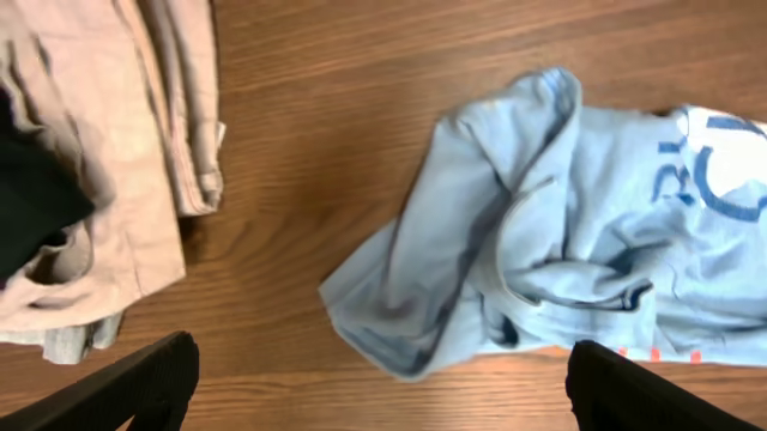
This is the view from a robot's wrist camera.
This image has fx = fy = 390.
Would a small pan to the right move the blue cloth at pixel (x=577, y=234) closer to the edge of the picture? Answer: No
Should someone behind the camera, looking the same way, grab the beige fabric at pixel (x=121, y=101) with their left or right hand to avoid reaching across their body? Answer: Left
